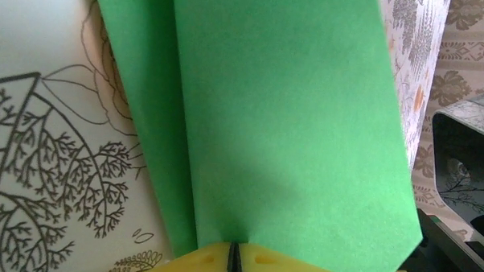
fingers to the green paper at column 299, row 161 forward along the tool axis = 8 millimeters
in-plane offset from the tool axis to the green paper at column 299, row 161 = right 18 millimeters; up 29 millimeters
